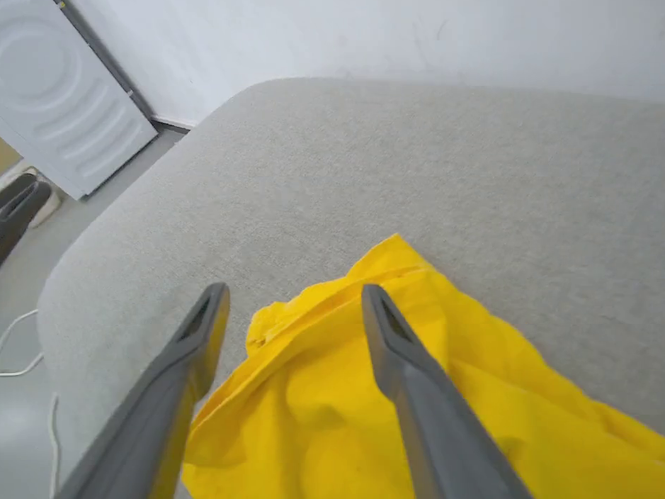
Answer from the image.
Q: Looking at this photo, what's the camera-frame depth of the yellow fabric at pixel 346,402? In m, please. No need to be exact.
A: I'd say 0.17 metres.
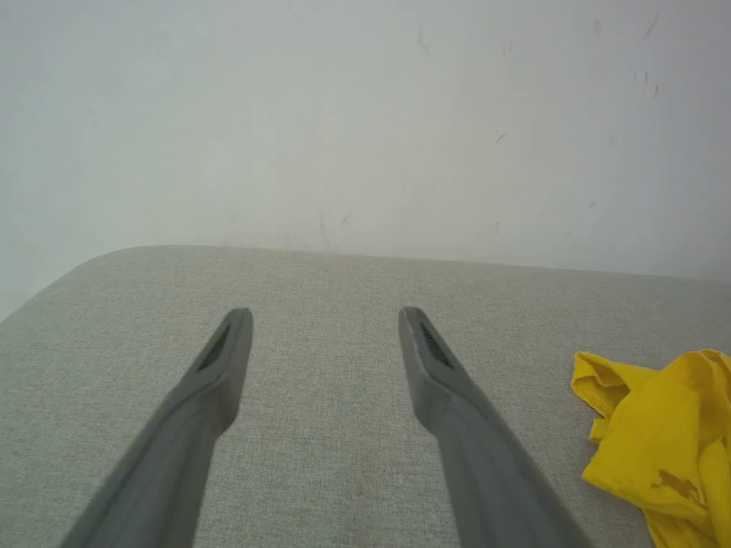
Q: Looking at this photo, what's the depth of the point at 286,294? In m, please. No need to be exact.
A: I'd say 0.36 metres.
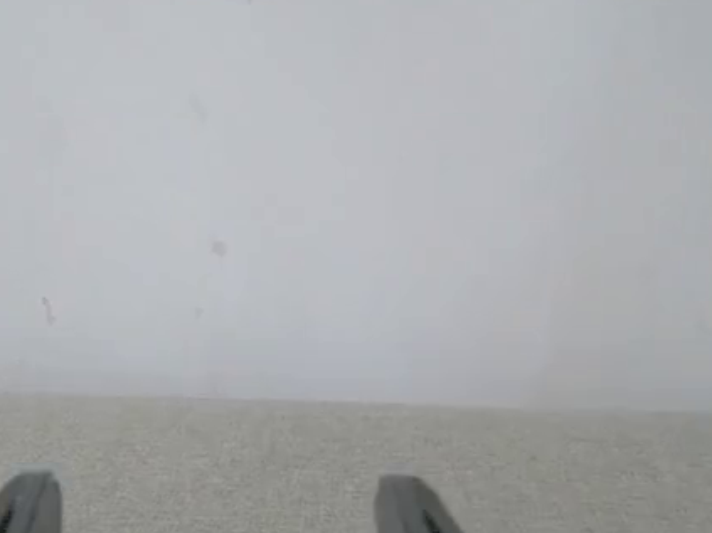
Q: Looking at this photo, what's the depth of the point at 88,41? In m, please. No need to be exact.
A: I'd say 0.50 metres.
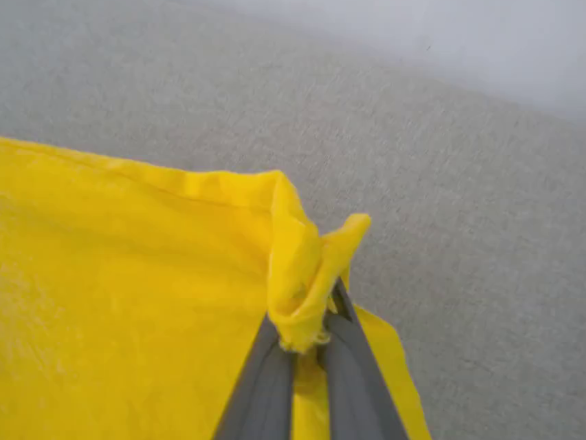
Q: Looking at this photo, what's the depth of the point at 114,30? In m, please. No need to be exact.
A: I'd say 0.34 metres.
